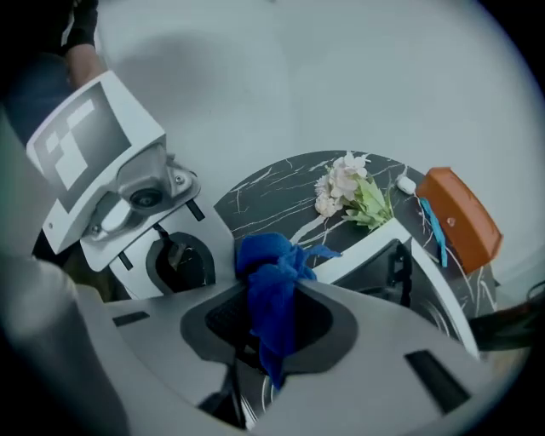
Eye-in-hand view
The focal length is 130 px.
* **the spot at (284, 247) z distance from camera (mm):** 101
* **the spot at (266, 317) camera depth (mm):** 70
* **the spot at (240, 195) / the spot at (266, 317) distance (mm):** 307
* **camera range to the spot at (165, 184) (mm):** 57
* **the blue cloth at (275, 281) vs the spot at (154, 192) nearer:** spot at (154, 192)
* **depth reading for the spot at (240, 195) (mm):** 340
